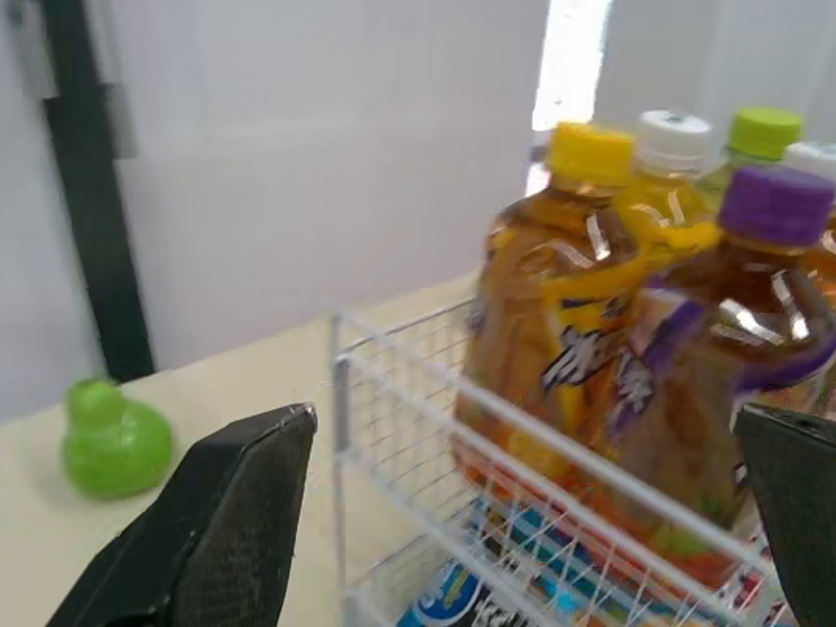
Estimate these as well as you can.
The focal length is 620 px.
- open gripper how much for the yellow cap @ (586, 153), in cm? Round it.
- Around 2 cm, I'd say.
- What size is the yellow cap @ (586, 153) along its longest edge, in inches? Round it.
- close to 1 in
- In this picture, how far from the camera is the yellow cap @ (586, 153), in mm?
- Depth: 215 mm.
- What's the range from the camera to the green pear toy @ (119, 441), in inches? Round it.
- I'd estimate 17 in.
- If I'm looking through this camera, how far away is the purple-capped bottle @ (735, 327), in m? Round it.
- That's 0.18 m.
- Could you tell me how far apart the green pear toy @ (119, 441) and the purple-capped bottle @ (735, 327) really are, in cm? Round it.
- The distance is about 41 cm.
